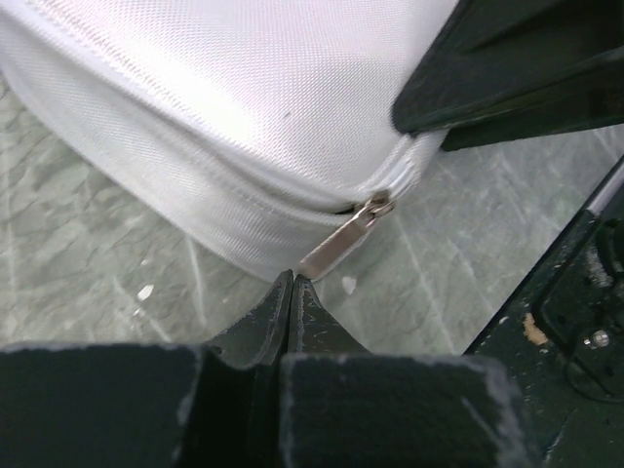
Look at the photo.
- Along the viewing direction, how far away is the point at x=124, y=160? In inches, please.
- 6.6 in
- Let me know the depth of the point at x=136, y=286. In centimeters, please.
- 18.4 cm
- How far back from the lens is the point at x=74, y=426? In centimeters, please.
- 3.0 cm
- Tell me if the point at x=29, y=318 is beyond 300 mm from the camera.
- no
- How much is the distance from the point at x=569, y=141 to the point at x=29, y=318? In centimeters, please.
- 39.5 cm
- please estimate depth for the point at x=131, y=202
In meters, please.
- 0.199 m
